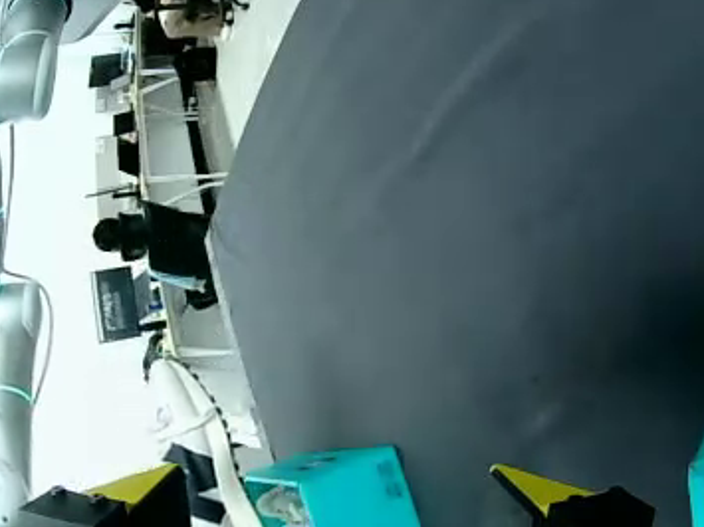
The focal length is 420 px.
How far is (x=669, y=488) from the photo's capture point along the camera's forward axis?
20.8 centimetres

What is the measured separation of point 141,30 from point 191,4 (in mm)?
1546

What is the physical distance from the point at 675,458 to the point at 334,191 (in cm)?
49.6

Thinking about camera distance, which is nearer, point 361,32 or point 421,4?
point 421,4

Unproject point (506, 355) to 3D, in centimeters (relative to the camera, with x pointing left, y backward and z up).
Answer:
(-13.8, -34.8, -7.9)

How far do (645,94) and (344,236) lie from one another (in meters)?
0.407

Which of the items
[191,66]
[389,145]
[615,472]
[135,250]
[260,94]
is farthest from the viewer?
[191,66]

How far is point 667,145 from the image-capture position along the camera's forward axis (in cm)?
21.0

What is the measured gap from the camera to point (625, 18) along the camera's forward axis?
21.2 cm

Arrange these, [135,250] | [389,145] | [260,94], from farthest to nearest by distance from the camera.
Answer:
[135,250] → [260,94] → [389,145]

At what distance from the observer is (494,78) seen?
323mm

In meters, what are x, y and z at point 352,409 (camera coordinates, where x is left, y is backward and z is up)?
(-0.001, -0.587, -0.212)

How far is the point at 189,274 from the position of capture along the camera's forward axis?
7.818 feet

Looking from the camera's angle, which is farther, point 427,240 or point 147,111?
point 147,111

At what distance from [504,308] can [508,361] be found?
0.048 metres

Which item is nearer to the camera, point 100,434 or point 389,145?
point 389,145

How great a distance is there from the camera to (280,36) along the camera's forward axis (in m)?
2.363

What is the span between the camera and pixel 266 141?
29.09 inches

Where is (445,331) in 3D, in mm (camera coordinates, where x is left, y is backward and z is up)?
(-95, -413, -68)

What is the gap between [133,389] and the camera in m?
2.831

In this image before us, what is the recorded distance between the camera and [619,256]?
0.827 ft

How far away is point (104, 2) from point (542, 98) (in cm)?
78.0

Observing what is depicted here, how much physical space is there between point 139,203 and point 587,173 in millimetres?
2398
